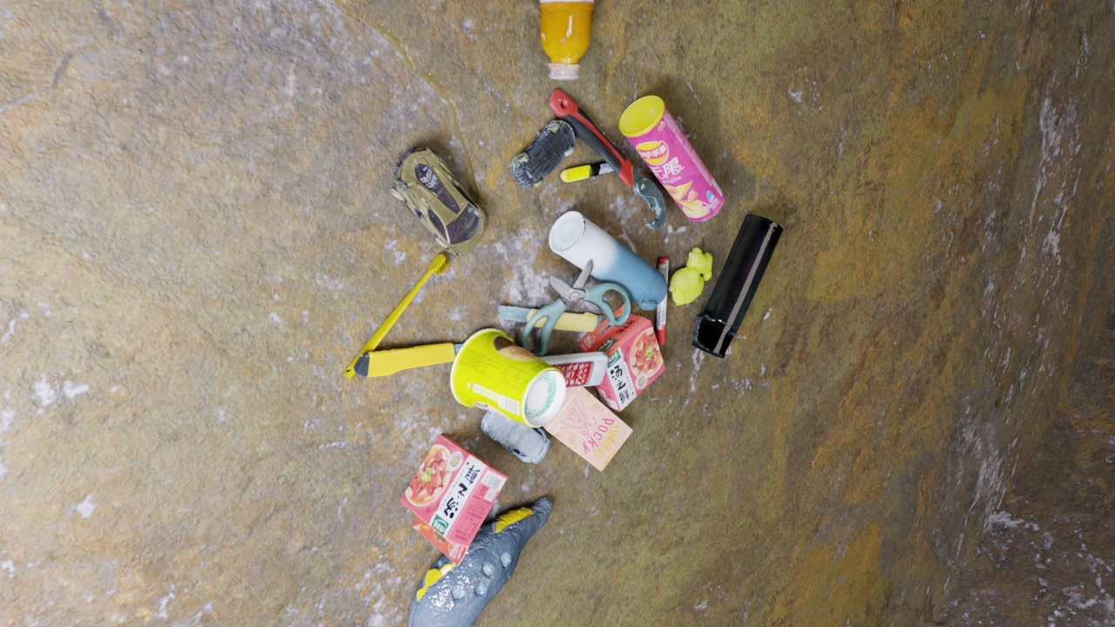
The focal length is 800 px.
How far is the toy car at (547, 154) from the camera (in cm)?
104.5
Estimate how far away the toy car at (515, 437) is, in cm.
113.4
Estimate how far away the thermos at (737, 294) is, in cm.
134.9
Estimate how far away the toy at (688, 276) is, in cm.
130.5
